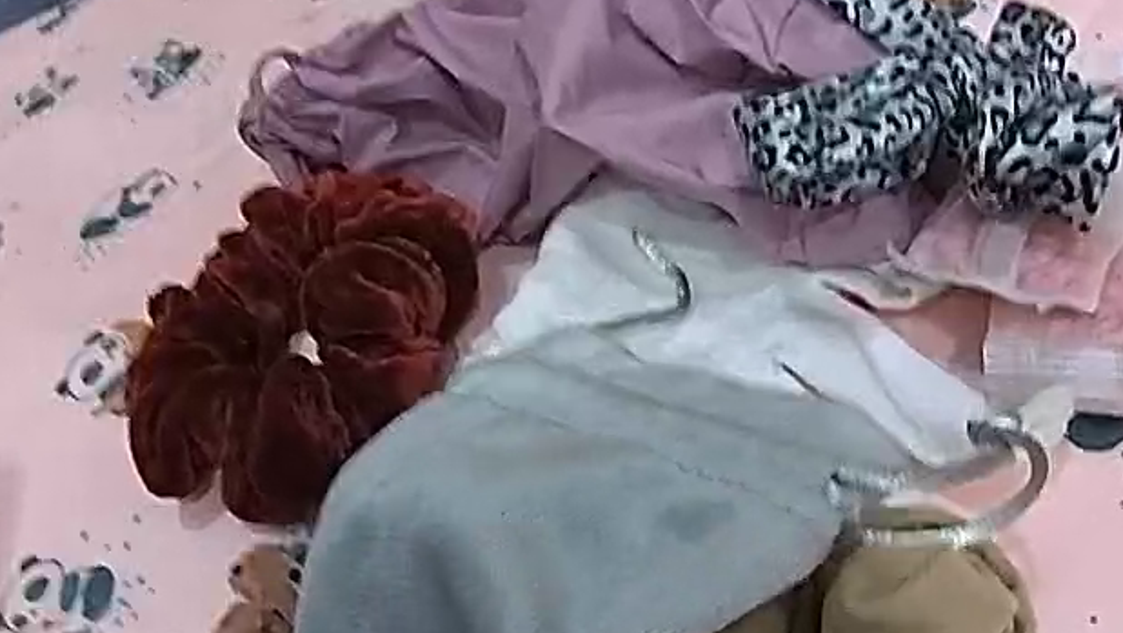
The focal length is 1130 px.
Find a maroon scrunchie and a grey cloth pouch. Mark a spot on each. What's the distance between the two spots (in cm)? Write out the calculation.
Maroon scrunchie: at (324, 313), depth: about 22.2 cm
Grey cloth pouch: at (566, 517), depth: about 13.5 cm
Offset across the image: about 5.9 cm
Depth offset = 22.2 - 13.5 = 8.7 cm
Straight-line distance = sqrt(offset across the image^2 + depth offset^2) = sqrt(5.9^2 + 8.7^2) = 10.5 cm
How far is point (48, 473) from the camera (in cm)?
25.8
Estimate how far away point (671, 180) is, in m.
0.191
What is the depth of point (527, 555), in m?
0.133
